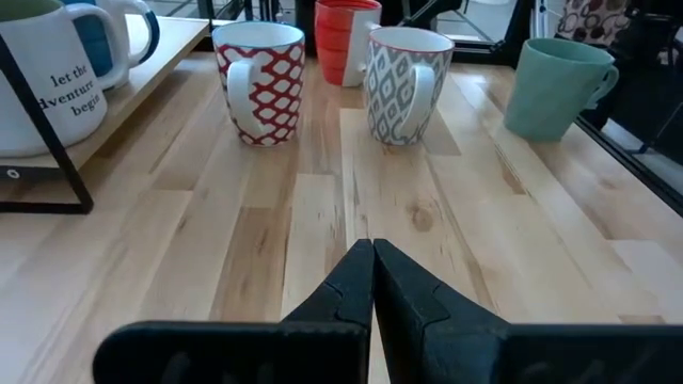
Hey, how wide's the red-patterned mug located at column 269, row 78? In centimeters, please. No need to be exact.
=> 7 cm
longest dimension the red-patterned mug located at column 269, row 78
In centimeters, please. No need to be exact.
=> 12 cm
